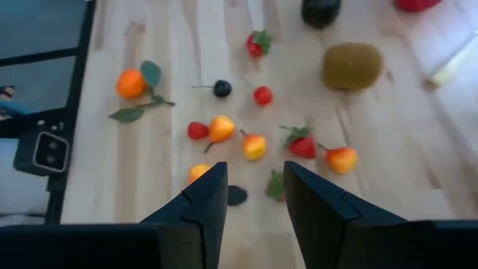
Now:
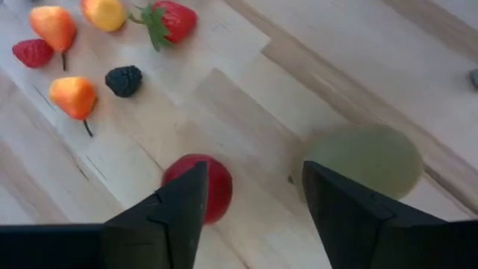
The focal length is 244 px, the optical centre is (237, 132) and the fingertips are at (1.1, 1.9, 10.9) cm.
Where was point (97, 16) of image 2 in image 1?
[250, 152]
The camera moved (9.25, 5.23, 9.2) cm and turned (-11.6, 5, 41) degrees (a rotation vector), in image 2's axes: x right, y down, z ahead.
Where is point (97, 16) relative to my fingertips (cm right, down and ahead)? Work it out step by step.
In image 1: (250, 152)
Lens distortion: small
Without the rotation = (250, 152) rotated by (11.6, -5, -41) degrees = (223, 100)
Disparity in x = 223 - 97 = 126 px
Pixels from centre = 223 - 237 = -14 px
Depth = (focal length * move right - pixels from centre * move ahead) / disparity = (244 * 9.25 - (-14) * 9.2) / 126 = (2257 - (-128.8)) / 126 = 2385.8 / 126 = 18.9 cm
Right of the camera = (x - centre x) * depth / focal length = (97 - 237) * 18.9 / 244 = -10.8 cm
Down from the camera = (y - centre y) * depth / focal length = (16 - 132) * 18.9 / 244 = -9.0 cm
Offset = (right, down, depth) - fingertips = (-10.8, -9.0, 18.9) - (1.1, 1.9, 10.9) = (-11.9, -10.9, 8.0) cm
Would closing now pinch that exact spot? no
